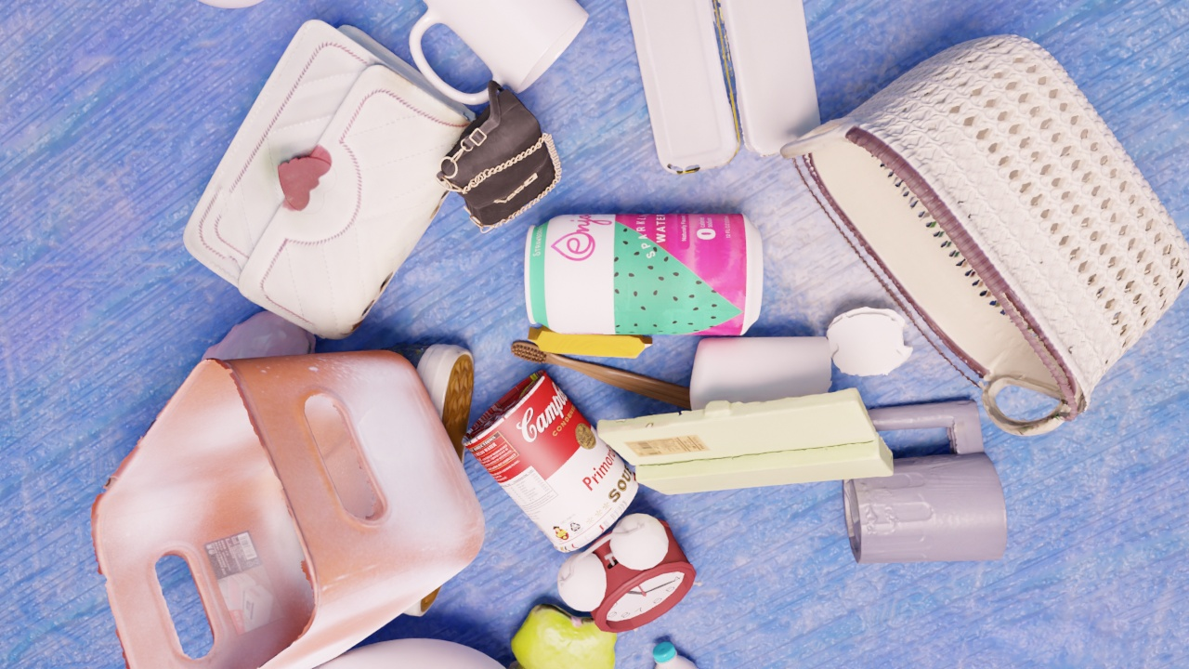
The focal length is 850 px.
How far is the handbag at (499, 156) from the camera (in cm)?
60.0
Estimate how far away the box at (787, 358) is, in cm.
64.0
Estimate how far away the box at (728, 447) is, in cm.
62.1
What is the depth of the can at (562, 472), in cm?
67.3
